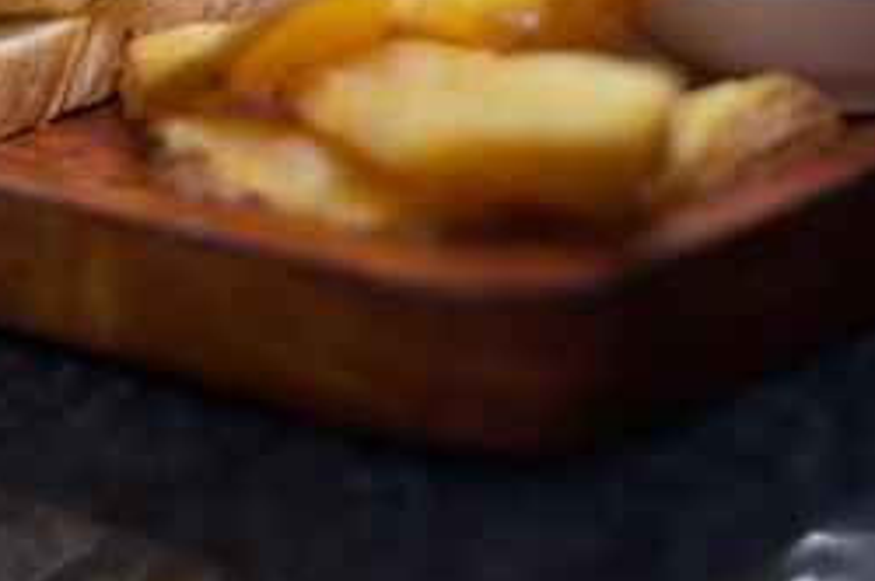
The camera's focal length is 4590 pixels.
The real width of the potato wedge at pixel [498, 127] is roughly 1.6 centimetres.
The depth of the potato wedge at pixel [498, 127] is 47.9 centimetres.
